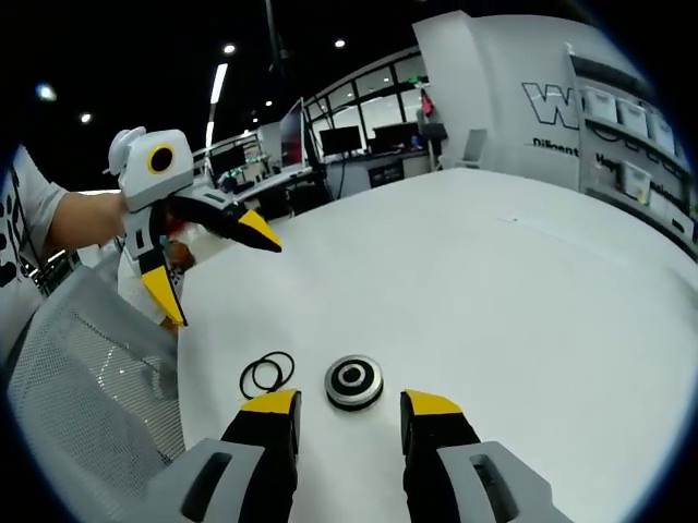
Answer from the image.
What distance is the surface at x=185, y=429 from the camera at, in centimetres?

13.8

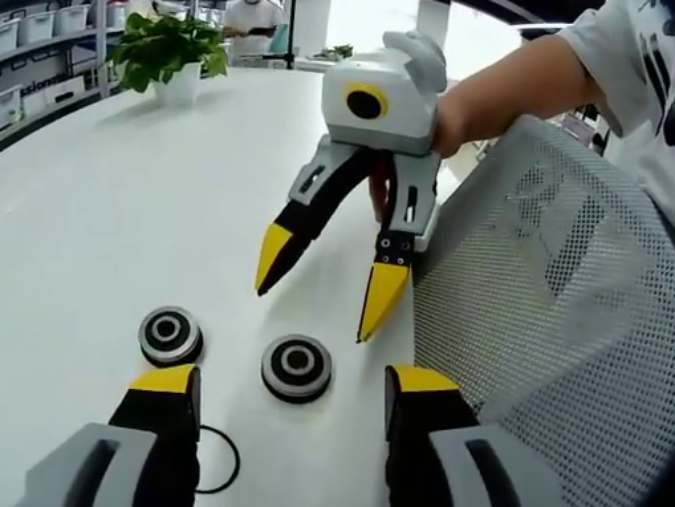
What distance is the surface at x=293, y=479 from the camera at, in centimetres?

11.7

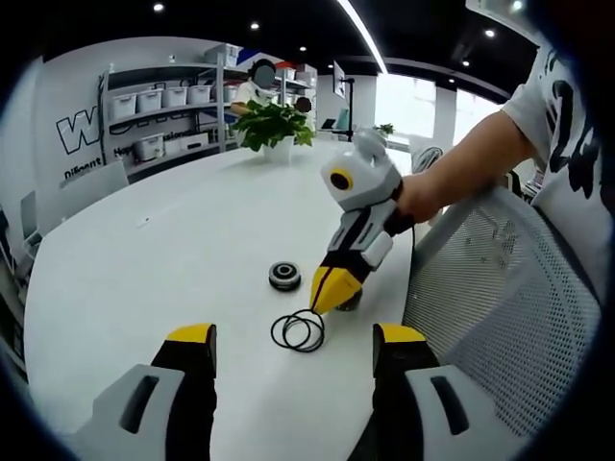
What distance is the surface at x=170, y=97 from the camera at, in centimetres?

141.1

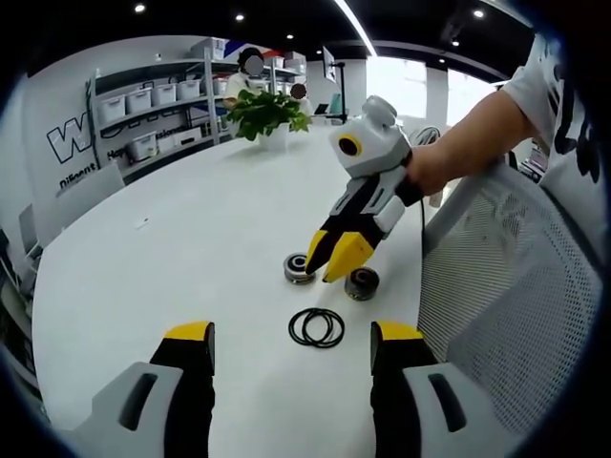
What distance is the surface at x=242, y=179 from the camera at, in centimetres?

57.0

